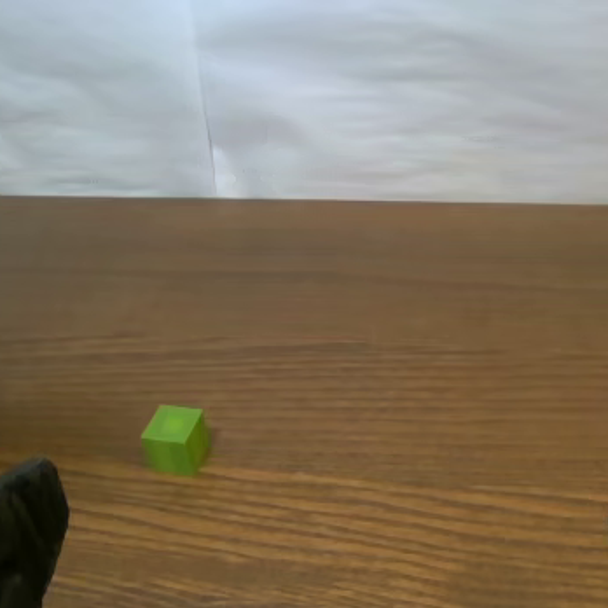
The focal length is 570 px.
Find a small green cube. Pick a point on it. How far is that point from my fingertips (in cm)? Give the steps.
Where the fingertips would meet: at (336, 496), depth ≈ 9.9 cm
Small green cube: at (175, 435), depth ≈ 31.4 cm
Forward = object depth − fingertip depth = 31.4 − 9.9 = 21.5 cm
Right of the fingertips ≈ -8.8 cm
Down from the fingertips ≈ 3.3 cm
Total distance = √(forward² + right² + down²) = √(21.5² + (-8.8)² + 3.3²) = 23.5 cm
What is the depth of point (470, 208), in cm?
61.1
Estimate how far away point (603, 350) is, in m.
0.403
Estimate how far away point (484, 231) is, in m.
0.566
